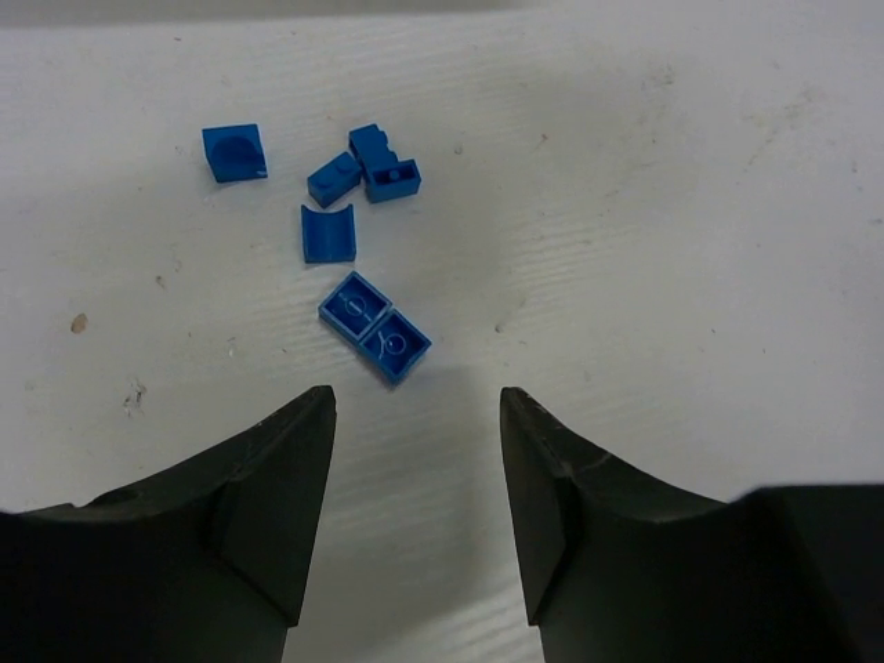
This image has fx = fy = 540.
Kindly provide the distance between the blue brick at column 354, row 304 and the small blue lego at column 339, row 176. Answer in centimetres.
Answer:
4.1 centimeters
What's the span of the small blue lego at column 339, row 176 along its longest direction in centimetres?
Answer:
1.7 centimeters
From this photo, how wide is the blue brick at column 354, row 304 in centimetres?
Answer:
1.6 centimeters
